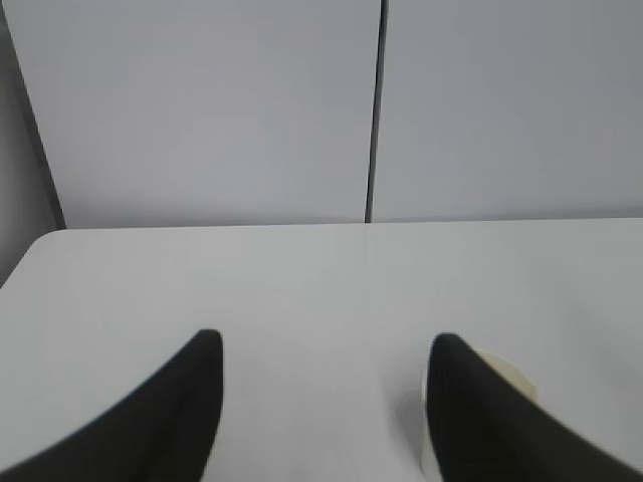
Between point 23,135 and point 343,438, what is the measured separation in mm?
526

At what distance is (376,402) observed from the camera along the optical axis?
0.400 m

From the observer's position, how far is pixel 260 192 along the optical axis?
62.1cm

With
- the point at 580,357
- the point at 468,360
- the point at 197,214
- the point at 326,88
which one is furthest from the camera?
the point at 197,214

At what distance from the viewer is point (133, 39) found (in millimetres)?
516

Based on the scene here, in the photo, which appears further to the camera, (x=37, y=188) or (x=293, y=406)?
(x=37, y=188)

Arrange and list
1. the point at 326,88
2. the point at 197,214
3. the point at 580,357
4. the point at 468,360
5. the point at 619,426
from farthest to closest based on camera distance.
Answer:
the point at 197,214 → the point at 326,88 → the point at 580,357 → the point at 619,426 → the point at 468,360

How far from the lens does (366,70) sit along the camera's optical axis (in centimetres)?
54.2

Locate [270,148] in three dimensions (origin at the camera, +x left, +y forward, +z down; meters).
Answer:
(0.061, 0.589, -0.091)

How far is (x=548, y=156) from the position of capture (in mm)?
615

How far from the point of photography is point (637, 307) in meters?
0.501

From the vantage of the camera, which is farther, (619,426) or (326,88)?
(326,88)

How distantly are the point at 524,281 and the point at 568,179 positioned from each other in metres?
0.182

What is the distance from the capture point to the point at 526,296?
0.514 m

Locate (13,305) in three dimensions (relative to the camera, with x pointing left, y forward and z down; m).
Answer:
(0.305, 0.495, 0.081)

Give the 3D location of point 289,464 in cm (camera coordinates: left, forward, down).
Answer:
(2.3, 35.4, 17.1)

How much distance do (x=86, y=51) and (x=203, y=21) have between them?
0.419 feet

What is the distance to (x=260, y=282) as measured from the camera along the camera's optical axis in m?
0.530

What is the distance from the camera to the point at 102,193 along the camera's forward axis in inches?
24.14

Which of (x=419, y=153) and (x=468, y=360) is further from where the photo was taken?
(x=419, y=153)

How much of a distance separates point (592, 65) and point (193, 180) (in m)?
0.478

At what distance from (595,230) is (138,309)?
545mm

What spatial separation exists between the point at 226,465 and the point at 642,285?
0.458 metres
